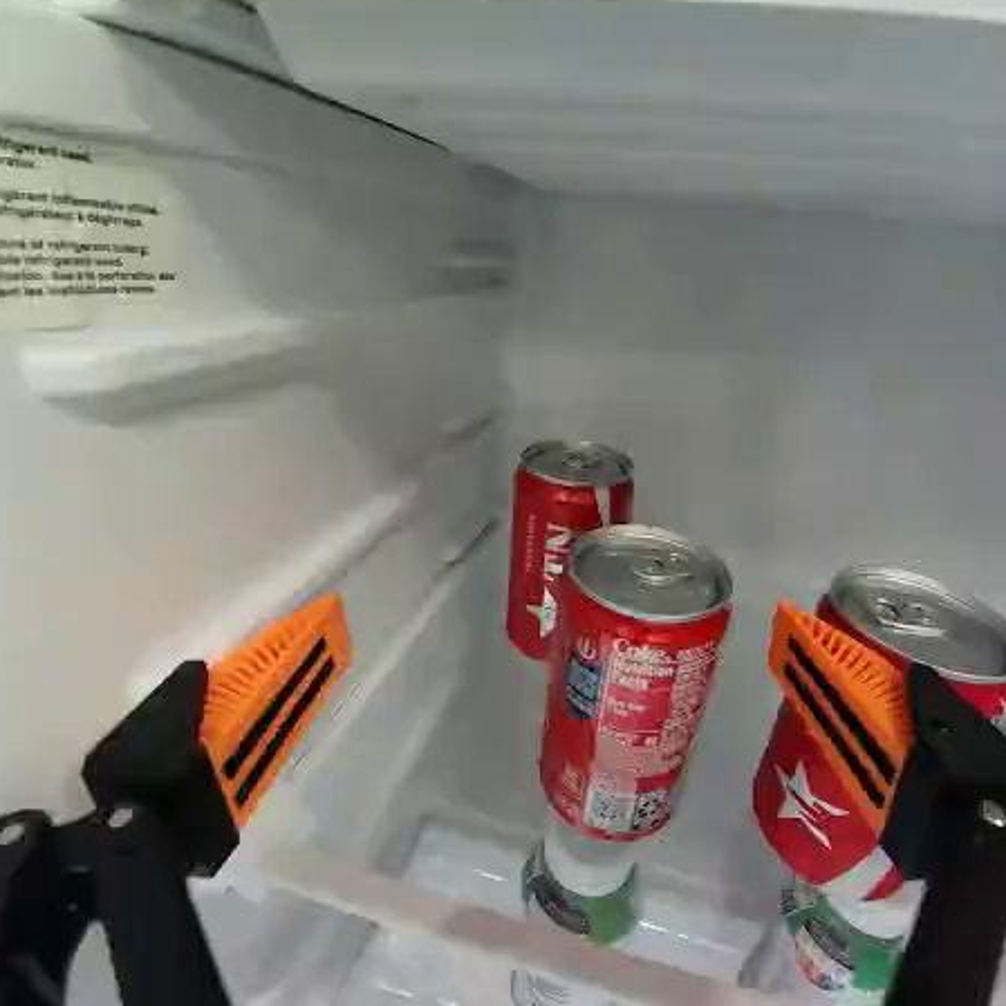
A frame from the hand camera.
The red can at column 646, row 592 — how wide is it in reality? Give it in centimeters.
5 cm

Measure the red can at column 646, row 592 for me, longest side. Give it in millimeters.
111 mm

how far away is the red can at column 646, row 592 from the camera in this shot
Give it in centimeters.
16 cm

